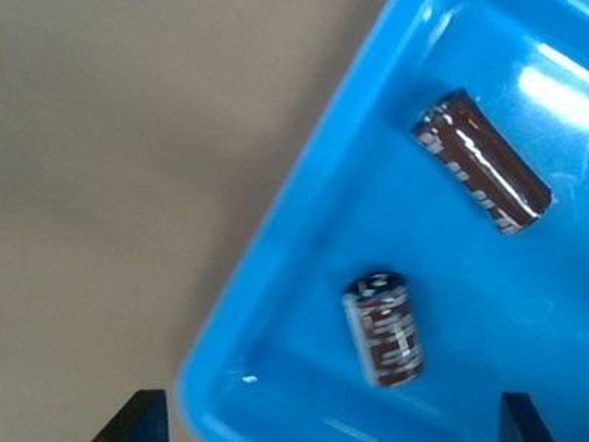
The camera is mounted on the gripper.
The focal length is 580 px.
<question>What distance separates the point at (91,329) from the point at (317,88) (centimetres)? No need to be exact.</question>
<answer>17 centimetres</answer>
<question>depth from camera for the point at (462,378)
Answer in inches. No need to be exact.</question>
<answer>11 inches</answer>
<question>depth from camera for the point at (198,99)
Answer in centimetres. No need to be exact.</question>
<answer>27 centimetres</answer>
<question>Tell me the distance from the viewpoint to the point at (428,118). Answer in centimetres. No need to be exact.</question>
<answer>23 centimetres</answer>
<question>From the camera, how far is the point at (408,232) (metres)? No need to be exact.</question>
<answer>0.27 metres</answer>
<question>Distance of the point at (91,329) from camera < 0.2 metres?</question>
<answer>No</answer>
